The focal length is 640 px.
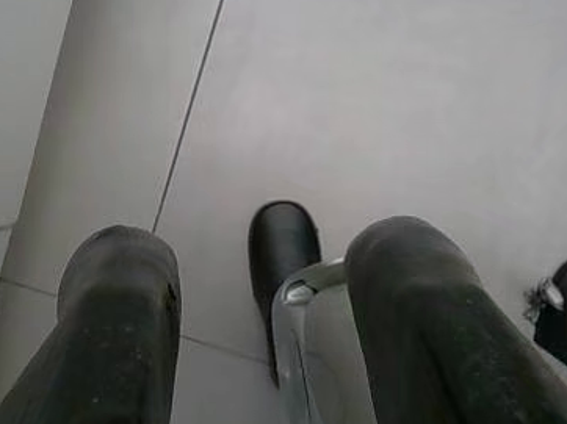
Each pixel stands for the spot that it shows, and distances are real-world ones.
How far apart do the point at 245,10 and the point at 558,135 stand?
0.329m

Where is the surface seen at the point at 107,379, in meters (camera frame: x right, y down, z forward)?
(-0.017, 0.016, 0.060)

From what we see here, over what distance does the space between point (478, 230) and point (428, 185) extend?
0.067 meters

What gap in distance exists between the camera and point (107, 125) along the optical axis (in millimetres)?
620

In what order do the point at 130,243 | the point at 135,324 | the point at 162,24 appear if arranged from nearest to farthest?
the point at 135,324 < the point at 130,243 < the point at 162,24

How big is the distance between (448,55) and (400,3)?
69mm

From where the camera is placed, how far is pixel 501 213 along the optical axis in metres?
0.651

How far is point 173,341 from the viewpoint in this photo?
87 millimetres

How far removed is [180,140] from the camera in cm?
62.8

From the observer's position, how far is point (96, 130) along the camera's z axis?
61.9 cm

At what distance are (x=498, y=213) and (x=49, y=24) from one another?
1.483 feet

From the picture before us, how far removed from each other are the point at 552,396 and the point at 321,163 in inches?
22.70

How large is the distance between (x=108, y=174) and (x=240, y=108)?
14.6 cm

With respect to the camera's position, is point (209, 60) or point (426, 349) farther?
point (209, 60)

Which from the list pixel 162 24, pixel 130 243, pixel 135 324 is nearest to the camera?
pixel 135 324

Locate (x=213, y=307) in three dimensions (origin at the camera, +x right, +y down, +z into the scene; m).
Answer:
(-0.071, 0.096, 0.639)

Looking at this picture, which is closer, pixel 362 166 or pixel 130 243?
pixel 130 243

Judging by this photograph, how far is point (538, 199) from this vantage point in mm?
653

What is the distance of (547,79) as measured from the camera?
649 mm

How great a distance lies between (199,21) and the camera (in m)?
0.620

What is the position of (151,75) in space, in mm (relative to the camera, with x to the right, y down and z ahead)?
(-130, -134, 621)

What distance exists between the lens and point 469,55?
0.641m

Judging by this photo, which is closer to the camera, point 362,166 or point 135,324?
point 135,324
